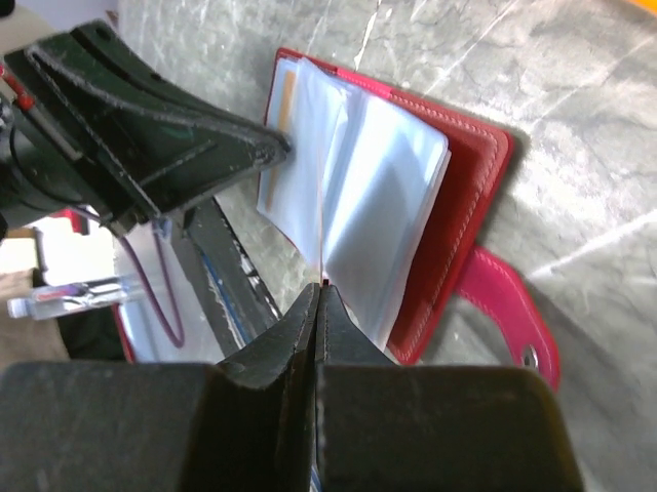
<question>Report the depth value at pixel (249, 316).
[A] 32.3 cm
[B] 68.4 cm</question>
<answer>A</answer>
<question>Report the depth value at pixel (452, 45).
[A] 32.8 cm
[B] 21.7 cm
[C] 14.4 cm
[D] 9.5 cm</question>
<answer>C</answer>
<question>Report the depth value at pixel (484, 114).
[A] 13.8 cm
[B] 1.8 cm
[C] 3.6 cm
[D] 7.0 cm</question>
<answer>A</answer>
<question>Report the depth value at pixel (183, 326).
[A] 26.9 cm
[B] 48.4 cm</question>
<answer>B</answer>
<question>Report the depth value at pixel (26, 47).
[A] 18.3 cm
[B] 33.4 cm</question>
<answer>A</answer>
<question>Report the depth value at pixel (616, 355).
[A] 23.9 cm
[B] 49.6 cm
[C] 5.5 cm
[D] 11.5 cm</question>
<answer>D</answer>
